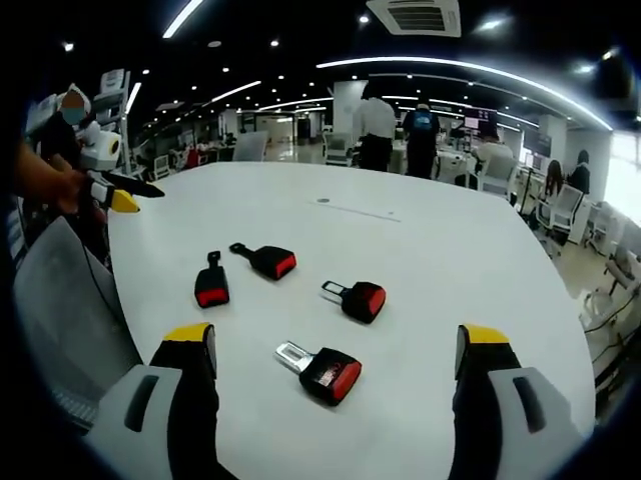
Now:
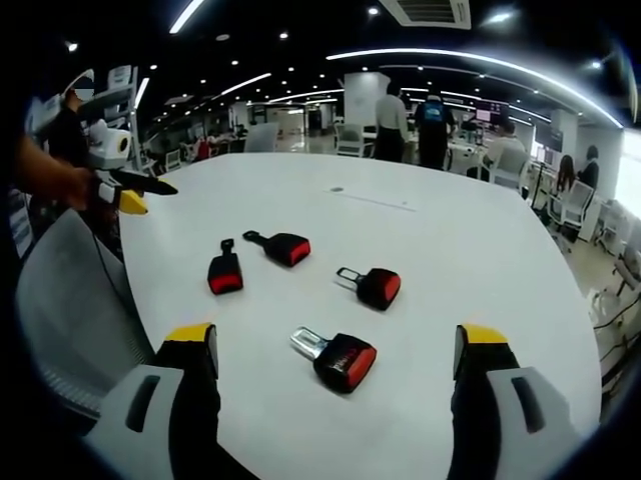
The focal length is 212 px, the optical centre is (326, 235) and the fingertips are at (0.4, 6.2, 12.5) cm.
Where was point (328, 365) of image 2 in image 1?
[313, 379]
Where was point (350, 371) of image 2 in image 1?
[335, 385]
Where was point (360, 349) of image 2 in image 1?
[344, 363]
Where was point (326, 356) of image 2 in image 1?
[311, 370]
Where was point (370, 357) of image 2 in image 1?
[354, 371]
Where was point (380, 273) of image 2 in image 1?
[364, 286]
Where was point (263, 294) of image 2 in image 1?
[250, 308]
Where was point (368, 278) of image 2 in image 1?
[352, 291]
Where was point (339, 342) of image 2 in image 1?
[323, 356]
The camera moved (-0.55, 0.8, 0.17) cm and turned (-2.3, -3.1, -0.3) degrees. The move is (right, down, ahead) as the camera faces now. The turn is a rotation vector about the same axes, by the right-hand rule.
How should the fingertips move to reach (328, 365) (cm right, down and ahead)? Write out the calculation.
Match in image 1: (313, 379)
Lens distortion: too large to triangulate
Depth by eye: about 16.6 cm
Right of the camera: about 0.2 cm
Down from the camera: about 11.8 cm
From the fingertips = (right, down, depth) - fingertips = (0.2, 11.8, 16.6) - (0.4, 6.2, 12.5) = (-0.2, 5.6, 4.1) cm
If I closed now, would that point be between the fingertips? no
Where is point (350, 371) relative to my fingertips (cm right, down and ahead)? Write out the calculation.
Match in image 1: (335, 385)
Lens distortion: too large to triangulate
Depth by eye: about 15.9 cm
Right of the camera: about 2.1 cm
Down from the camera: about 12.0 cm
From the fingertips = (right, down, depth) - fingertips = (2.1, 12.0, 15.9) - (0.4, 6.2, 12.5) = (1.7, 5.8, 3.4) cm
If I closed now, would that point be between the fingertips? no
